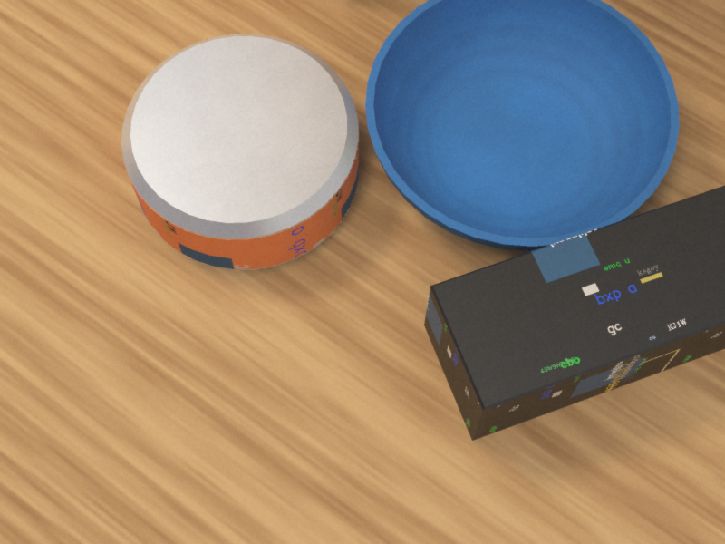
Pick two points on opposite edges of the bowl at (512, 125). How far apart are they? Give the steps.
Actual span ≈ 11.1 cm
Edge pixels: (368, 125), (679, 125)
Apparent span = 679 − 368 = 311 px
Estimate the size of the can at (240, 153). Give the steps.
Actual span ≈ 8.7 cm
Edge pixels: (240, 33), (240, 269)
Apparent span = 269 − 33 = 236 px
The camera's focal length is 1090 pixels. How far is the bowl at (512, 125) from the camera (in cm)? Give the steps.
Depth = focal length × actual span / apparent span = 1090 × 11.1 / 311 = 38.9 cm
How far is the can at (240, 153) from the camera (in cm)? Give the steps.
Depth = focal length × actual span / apparent span = 1090 × 8.7 / 236 = 40.2 cm
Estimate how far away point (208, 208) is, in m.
0.373
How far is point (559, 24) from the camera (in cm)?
42.3
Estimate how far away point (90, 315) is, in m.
0.395
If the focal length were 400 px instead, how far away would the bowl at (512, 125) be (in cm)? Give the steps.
Depth = focal length × actual span / apparent span = 400 × 11.1 / 311 = 14.3 cm
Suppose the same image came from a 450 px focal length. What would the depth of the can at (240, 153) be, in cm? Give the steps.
Depth = focal length × actual span / apparent span = 450 × 8.7 / 236 = 16.6 cm
